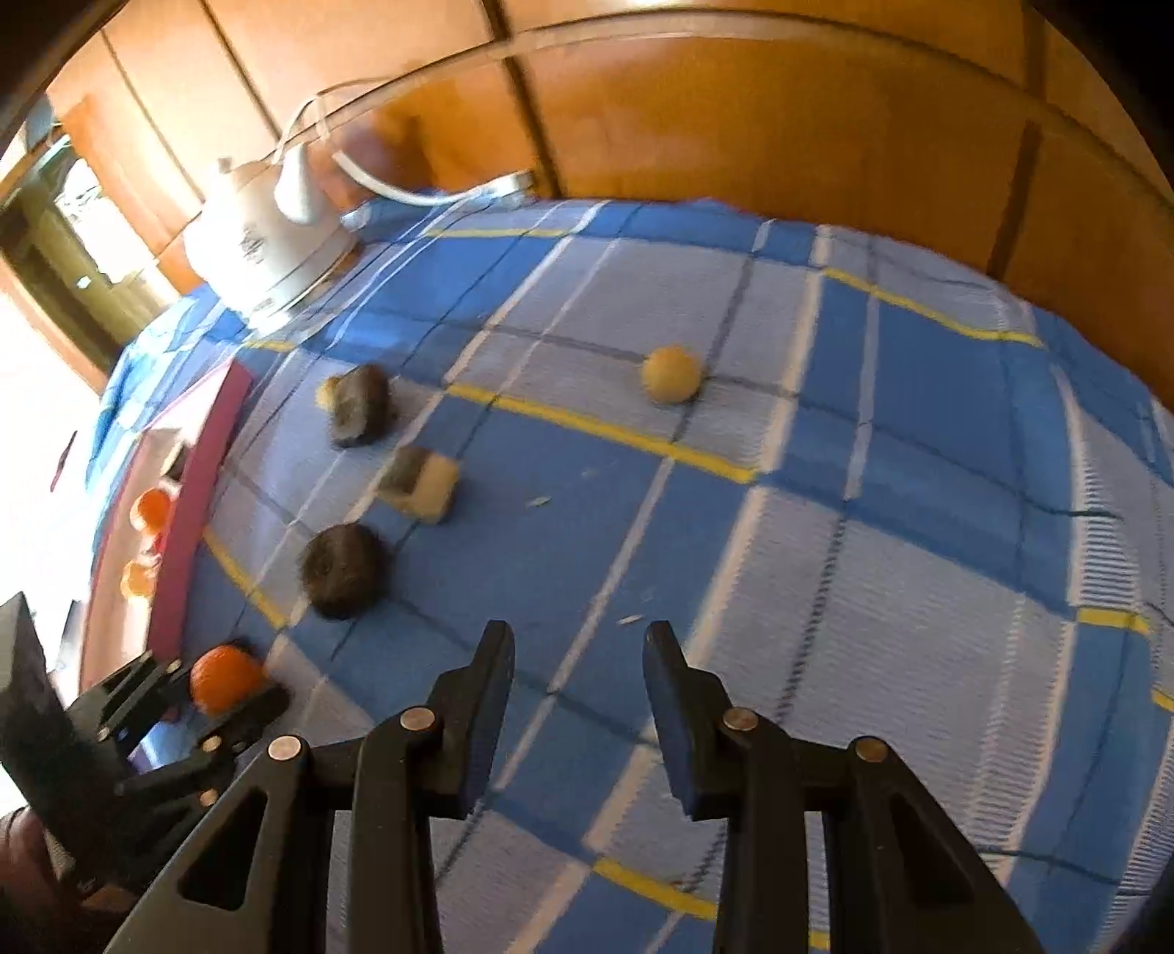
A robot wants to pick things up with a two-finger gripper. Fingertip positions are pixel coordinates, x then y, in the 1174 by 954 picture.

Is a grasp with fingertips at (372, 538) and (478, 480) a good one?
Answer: No

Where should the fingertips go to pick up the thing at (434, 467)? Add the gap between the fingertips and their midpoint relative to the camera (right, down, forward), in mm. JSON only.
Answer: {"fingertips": [[390, 538], [470, 451]], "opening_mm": 53, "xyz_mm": [-66, -8, 193]}

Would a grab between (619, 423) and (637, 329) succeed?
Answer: No

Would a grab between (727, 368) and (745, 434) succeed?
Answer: No

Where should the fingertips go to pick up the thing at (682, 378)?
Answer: [[660, 436], [675, 338]]

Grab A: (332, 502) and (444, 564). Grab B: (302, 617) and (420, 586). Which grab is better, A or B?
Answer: B

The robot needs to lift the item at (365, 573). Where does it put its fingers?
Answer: [[343, 510], [359, 666]]

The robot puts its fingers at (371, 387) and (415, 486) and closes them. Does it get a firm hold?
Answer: No

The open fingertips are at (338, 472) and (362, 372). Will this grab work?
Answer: Yes

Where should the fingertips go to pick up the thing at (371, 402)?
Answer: [[313, 420], [415, 405]]

